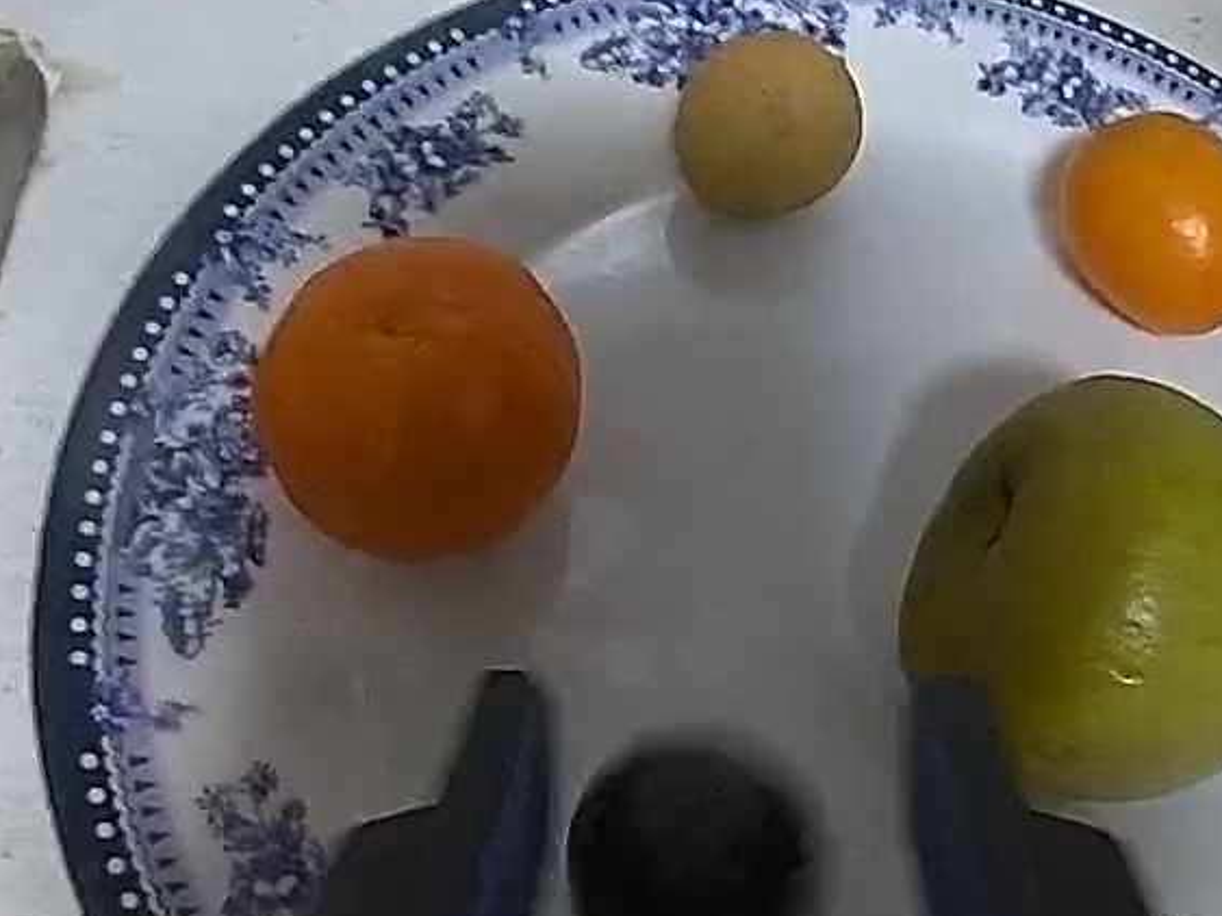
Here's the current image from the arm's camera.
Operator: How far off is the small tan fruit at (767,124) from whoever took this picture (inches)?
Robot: 7.5 inches
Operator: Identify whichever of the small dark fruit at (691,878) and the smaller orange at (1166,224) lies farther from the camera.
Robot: the smaller orange
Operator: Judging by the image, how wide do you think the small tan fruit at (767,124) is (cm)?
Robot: 2.8 centimetres
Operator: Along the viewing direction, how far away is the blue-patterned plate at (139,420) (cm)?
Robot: 16.1 centimetres
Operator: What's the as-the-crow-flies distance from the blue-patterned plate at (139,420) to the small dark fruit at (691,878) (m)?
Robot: 0.101 metres
